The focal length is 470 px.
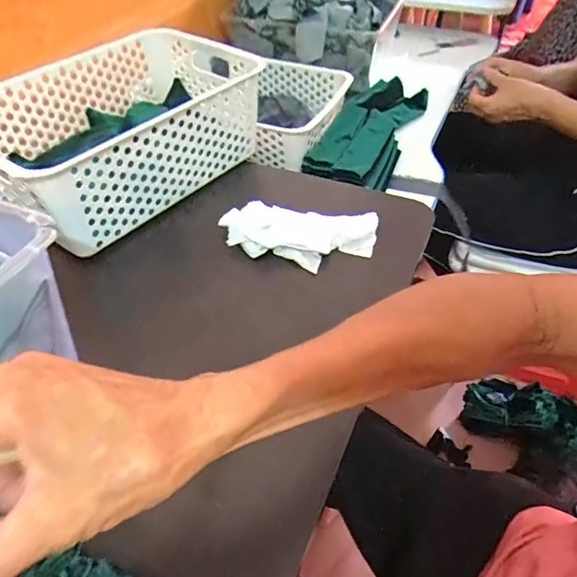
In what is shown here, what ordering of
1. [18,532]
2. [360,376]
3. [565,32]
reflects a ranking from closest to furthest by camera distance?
[18,532], [360,376], [565,32]

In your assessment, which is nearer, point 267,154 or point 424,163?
point 267,154

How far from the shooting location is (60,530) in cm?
16.7

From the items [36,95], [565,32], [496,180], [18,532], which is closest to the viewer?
[18,532]

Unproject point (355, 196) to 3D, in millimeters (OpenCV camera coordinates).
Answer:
(81, -111, 570)

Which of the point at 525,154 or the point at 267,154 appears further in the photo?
the point at 525,154

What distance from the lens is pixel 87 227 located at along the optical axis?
1.524 feet

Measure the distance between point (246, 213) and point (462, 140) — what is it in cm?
48.8

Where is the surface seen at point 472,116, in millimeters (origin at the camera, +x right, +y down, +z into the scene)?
(301, -282, 774)

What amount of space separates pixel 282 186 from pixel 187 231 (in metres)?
0.133

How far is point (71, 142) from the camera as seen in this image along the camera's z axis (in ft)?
1.988

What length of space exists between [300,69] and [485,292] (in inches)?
25.99

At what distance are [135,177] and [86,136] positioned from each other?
0.200m

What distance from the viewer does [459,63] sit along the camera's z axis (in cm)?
124.9

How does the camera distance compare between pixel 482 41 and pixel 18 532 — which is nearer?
pixel 18 532

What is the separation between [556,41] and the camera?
1.168 metres

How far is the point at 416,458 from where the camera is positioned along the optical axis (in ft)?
1.912

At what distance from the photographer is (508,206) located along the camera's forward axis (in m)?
0.900

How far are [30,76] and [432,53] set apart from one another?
0.985 m

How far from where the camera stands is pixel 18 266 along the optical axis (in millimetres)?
284

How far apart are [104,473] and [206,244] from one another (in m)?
0.433

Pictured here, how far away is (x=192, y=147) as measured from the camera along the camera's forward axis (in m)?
0.521

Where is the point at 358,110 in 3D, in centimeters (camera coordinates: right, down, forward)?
(11.8, -29.8, 78.9)
